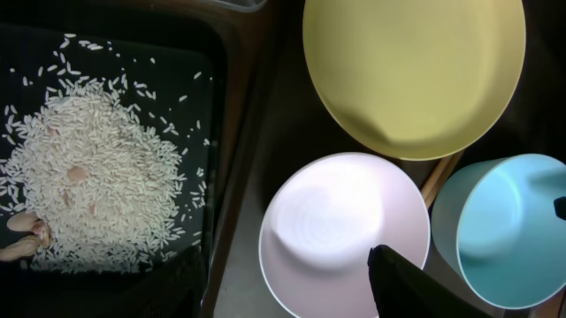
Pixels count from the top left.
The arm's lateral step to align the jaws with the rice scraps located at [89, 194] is 5 in left.
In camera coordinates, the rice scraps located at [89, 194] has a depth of 8 in.
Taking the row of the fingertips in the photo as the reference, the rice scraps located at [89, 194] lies above it.
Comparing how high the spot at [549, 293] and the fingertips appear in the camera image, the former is lower.
